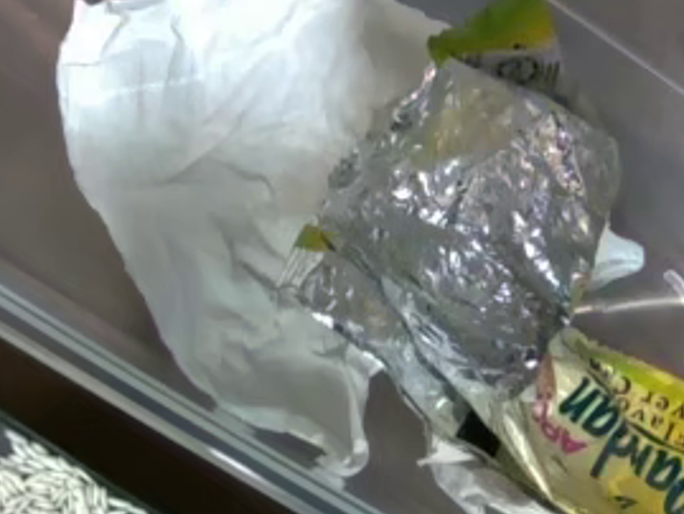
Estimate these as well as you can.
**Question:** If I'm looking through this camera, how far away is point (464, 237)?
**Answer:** Approximately 173 millimetres.

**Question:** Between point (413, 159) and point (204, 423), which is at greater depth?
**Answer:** Point (204, 423).

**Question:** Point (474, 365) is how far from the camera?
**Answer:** Approximately 181 millimetres.

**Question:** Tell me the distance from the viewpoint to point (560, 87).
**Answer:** Approximately 180 millimetres.

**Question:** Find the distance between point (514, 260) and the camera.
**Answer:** Approximately 173 millimetres.

